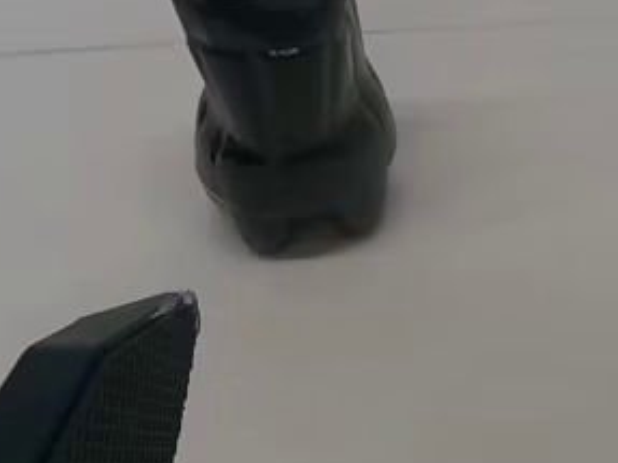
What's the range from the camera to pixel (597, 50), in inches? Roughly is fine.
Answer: Approximately 12 inches.
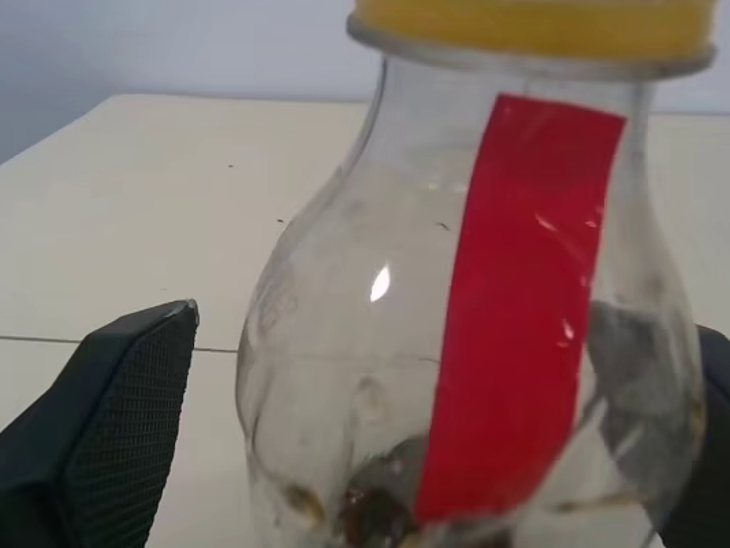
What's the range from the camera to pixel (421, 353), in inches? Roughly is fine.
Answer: Approximately 3 inches.
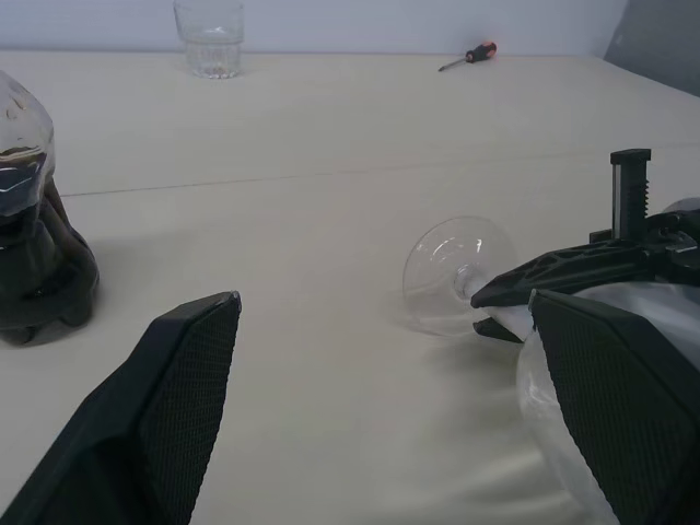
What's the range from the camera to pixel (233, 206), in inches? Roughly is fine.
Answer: Approximately 13 inches.
